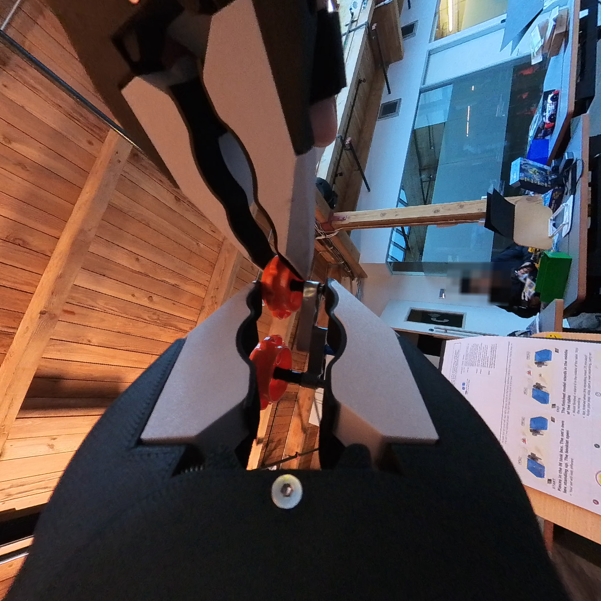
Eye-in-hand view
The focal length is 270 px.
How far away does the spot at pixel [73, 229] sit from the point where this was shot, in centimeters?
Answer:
Roughly 165.4 centimeters from the viewpoint.
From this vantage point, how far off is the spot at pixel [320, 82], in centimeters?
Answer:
It's roughly 9.3 centimeters from the lens.
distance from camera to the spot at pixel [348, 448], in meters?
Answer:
Close to 0.060 meters.
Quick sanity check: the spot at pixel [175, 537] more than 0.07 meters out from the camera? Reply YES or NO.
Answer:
NO.
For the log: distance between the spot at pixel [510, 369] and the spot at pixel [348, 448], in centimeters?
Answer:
Close to 68.1 centimeters.
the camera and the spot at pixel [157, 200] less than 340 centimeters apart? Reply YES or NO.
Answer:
YES.
